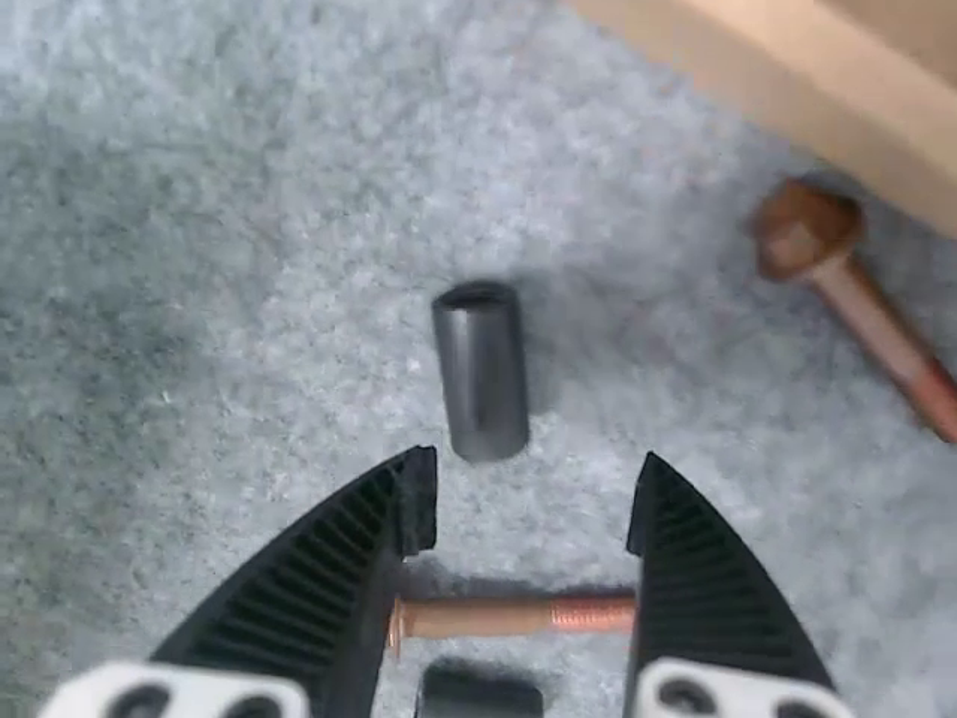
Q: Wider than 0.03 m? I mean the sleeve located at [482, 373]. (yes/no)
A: No.
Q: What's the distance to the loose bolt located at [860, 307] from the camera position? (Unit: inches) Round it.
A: 5 in.
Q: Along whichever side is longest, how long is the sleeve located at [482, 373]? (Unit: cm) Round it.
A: 4 cm.
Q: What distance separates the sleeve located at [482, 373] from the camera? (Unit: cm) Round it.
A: 13 cm.
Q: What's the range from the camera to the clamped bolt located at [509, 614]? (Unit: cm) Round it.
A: 17 cm.
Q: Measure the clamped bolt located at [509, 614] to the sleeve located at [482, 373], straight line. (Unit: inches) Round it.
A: 3 in.
